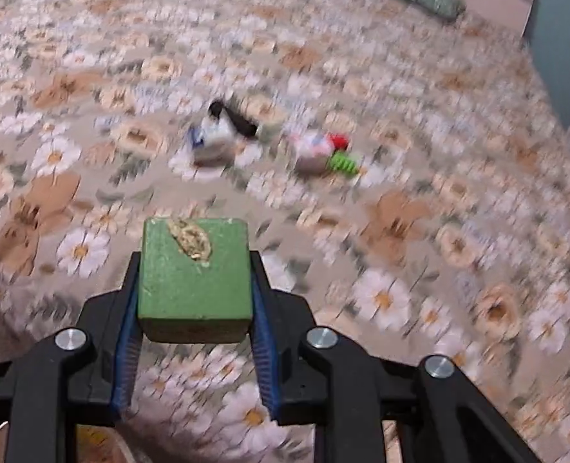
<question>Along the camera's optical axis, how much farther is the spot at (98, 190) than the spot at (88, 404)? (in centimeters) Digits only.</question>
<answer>40.9</answer>
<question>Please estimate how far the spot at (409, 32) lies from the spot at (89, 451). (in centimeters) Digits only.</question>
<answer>155.7</answer>
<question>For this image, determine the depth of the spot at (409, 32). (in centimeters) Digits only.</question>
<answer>124.7</answer>
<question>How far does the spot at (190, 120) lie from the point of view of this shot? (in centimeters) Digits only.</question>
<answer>61.8</answer>
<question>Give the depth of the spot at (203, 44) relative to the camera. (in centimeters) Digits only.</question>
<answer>82.8</answer>
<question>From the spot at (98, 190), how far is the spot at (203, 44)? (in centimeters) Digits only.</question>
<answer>52.7</answer>
